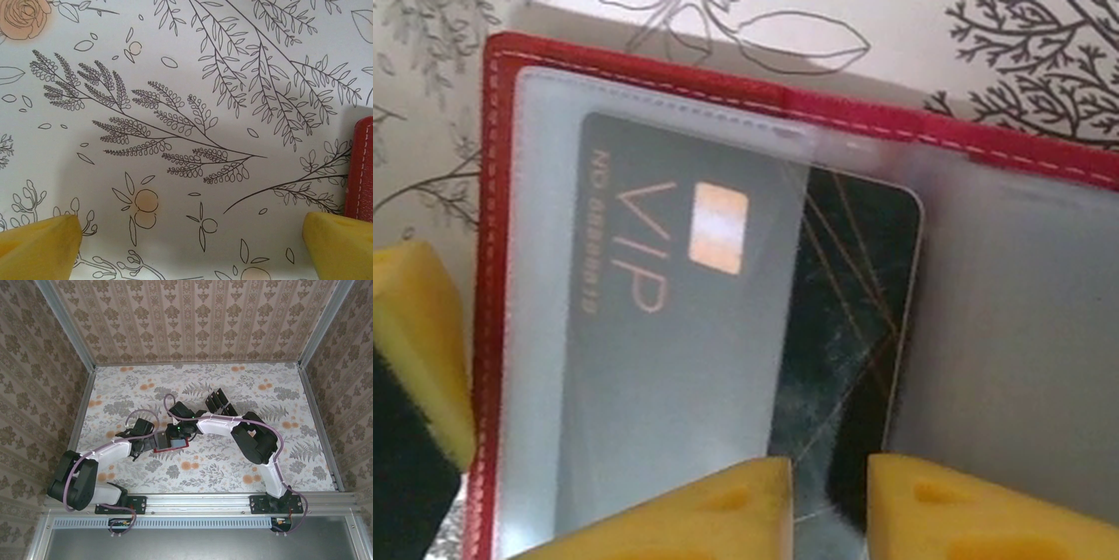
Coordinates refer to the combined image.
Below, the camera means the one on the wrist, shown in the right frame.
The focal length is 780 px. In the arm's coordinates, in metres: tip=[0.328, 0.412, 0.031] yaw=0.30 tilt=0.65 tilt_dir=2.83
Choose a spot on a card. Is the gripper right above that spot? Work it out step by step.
Card: pixel (696, 294)
Where the gripper would land: (869, 460)
Gap right in the image ≈ -0.028 m
Gap up in the image ≈ 0.019 m
Image right, in the arm's axes = (cos(yaw), sin(yaw)) = (cos(0.30), sin(0.30)) = (0.955, 0.296)
Image up, in the arm's axes = (-sin(yaw), cos(yaw)) = (-0.296, 0.955)
Move = gap right * image right + gap up * image up = -0.028 * (0.955, 0.296) + 0.019 * (-0.296, 0.955) = (-0.032, 0.010) m
Goal = tip + move = (0.328, 0.412) + (-0.032, 0.010) = (0.296, 0.422) m
Length of the move = sqrt((-0.032)^2 + 0.010^2) = 0.034 m
Lined up (within 0.02 m)? 0.034 >= 0.02, so no
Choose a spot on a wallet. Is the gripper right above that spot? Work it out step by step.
Wallet: pixel (1076, 294)
Where the gripper would land: (869, 460)
Gap right in the image ≈ 0.025 m
Gap up in the image ≈ 0.025 m
Image right, in the arm's axes = (cos(yaw), sin(yaw)) = (cos(0.30), sin(0.30)) = (0.955, 0.296)
Image up, in the arm's axes = (-sin(yaw), cos(yaw)) = (-0.296, 0.955)
Move = gap right * image right + gap up * image up = 0.025 * (0.955, 0.296) + 0.025 * (-0.296, 0.955) = (0.016, 0.031) m
Goal = tip + move = (0.328, 0.412) + (0.016, 0.031) = (0.344, 0.443) m
Length of the move = sqrt(0.016^2 + 0.031^2) = 0.035 m
Lined up (within 0.02 m)? 0.035 >= 0.02, so no
